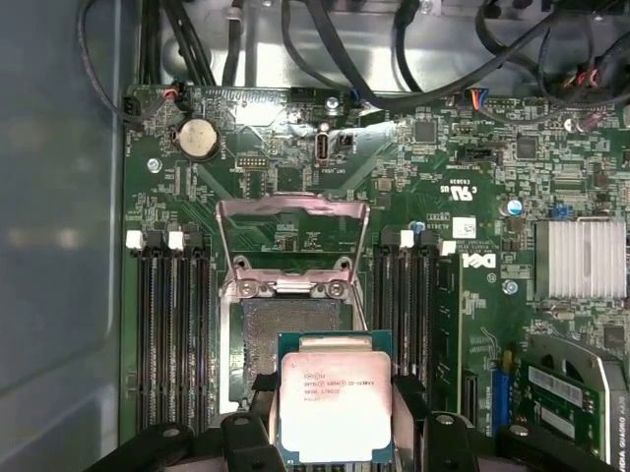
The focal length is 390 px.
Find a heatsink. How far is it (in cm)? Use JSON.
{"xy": [581, 255], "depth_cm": 20.9}
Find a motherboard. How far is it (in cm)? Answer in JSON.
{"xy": [465, 220], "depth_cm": 21.7}
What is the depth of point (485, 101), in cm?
21.8
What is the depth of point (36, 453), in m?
0.15
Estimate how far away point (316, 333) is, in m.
0.15
